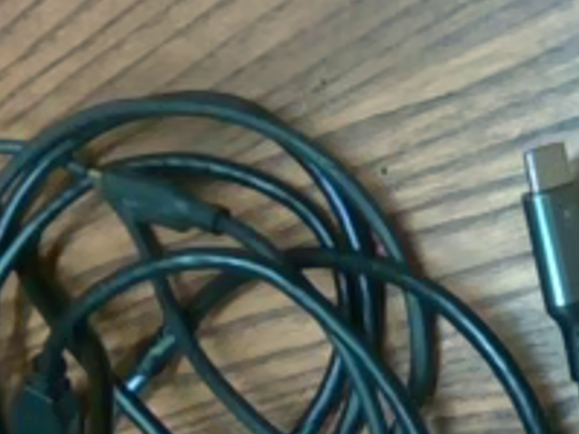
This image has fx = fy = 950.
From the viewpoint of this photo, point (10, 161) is 0.242 metres away.
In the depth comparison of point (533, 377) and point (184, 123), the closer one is point (533, 377).
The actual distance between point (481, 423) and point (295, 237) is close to 0.059 metres.
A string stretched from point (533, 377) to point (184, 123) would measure 0.103 metres.
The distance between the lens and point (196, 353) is 0.215 metres.
